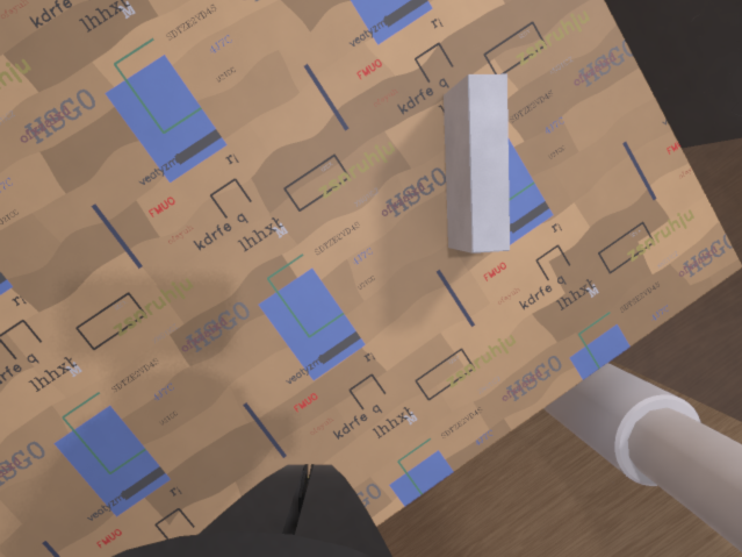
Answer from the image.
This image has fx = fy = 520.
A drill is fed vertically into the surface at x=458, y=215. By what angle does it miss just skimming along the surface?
~0°
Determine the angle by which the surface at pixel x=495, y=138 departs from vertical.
~90°
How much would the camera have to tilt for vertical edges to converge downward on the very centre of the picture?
~10°
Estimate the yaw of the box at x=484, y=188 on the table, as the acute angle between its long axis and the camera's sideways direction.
~87°
